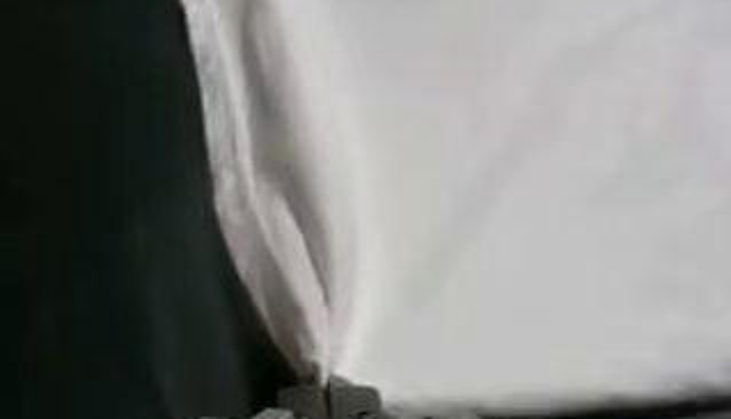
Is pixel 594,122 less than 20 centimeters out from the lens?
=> No
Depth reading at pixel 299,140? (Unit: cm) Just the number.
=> 31.3
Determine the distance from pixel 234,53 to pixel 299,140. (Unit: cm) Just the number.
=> 7.2
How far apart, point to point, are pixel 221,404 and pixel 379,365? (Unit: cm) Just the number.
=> 5.8
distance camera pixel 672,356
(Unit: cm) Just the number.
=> 29.0
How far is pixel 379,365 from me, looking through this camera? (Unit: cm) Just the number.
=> 27.1
